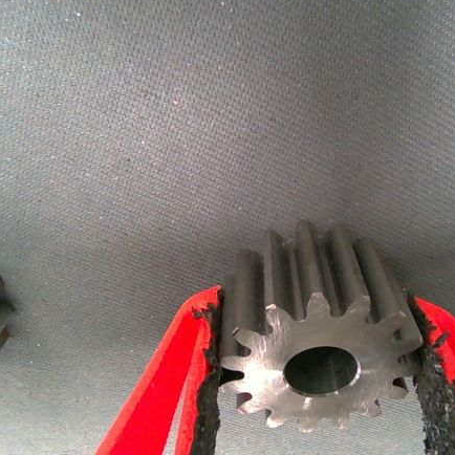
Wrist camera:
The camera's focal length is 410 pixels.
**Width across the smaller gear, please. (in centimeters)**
Roughly 4.0 cm.

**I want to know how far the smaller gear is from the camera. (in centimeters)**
Roughly 7.6 cm.

